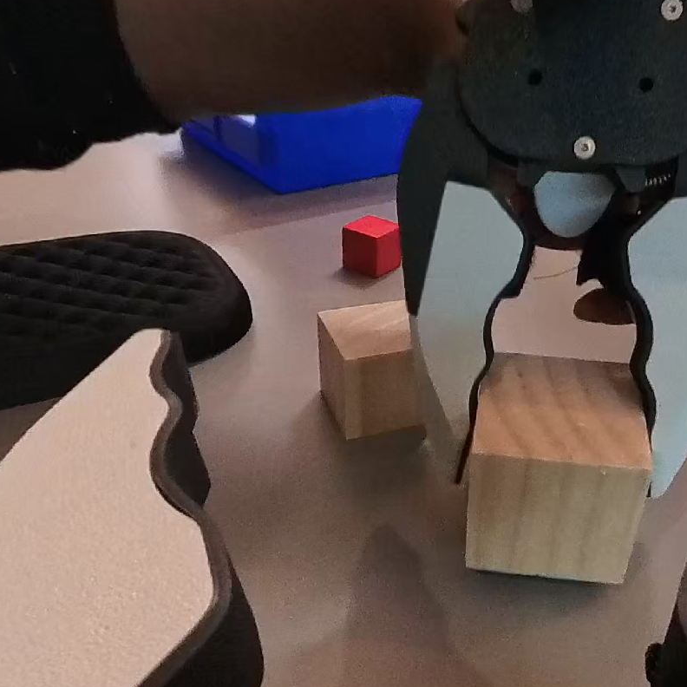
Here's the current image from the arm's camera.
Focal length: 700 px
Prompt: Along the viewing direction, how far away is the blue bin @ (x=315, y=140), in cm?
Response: 50.8 centimeters.

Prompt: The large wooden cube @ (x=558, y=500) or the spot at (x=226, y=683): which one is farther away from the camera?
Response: The large wooden cube @ (x=558, y=500).

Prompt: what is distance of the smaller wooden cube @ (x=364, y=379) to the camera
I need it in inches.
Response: 10.6 inches.

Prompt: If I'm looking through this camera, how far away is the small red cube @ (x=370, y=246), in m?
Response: 0.396 meters.

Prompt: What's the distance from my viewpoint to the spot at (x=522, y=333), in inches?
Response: 13.9 inches.

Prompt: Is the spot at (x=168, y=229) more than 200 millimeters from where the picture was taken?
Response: Yep.

